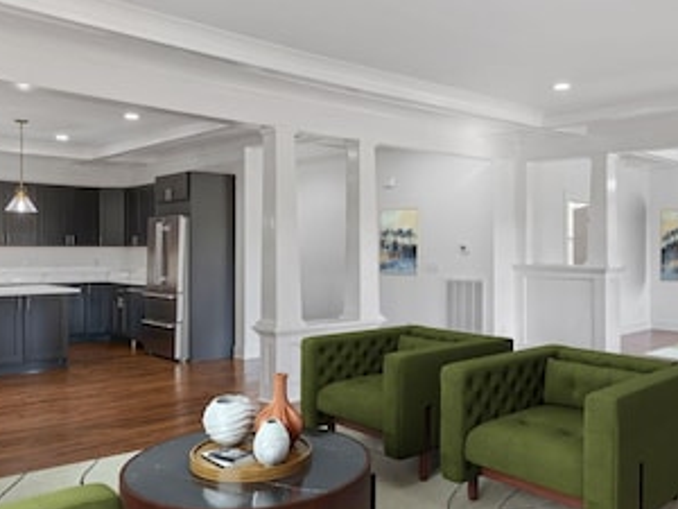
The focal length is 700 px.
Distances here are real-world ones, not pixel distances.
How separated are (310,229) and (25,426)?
205 inches

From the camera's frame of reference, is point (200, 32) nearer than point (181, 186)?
Yes

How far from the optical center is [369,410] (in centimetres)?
410

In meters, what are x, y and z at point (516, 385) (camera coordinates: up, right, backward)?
(-0.71, 0.97, -3.73)

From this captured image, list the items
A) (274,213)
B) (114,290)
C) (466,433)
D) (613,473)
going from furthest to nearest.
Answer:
(114,290), (274,213), (466,433), (613,473)

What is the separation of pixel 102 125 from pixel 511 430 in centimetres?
593

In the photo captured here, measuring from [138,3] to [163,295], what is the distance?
4.86 meters

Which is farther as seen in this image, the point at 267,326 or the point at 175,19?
the point at 267,326

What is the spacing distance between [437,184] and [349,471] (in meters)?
5.91

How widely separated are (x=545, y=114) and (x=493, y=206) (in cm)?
132

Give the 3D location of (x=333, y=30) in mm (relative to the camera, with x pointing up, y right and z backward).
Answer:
(1393, -21, -4344)

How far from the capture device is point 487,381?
3.54 meters

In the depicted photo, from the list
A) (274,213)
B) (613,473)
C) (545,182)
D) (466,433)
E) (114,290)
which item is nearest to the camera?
(613,473)

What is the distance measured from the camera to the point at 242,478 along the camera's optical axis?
279 cm

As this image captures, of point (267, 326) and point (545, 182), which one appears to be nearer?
point (267, 326)

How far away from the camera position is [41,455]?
181 inches

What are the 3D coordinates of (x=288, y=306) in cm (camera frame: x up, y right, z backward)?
(-43, -40, -593)

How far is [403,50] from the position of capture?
15.7ft

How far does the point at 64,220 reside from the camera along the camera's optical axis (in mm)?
9703

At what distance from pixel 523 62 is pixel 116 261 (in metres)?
7.10

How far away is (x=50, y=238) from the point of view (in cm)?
963

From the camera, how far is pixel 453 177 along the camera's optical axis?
8.29 m

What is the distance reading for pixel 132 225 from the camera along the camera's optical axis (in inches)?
390
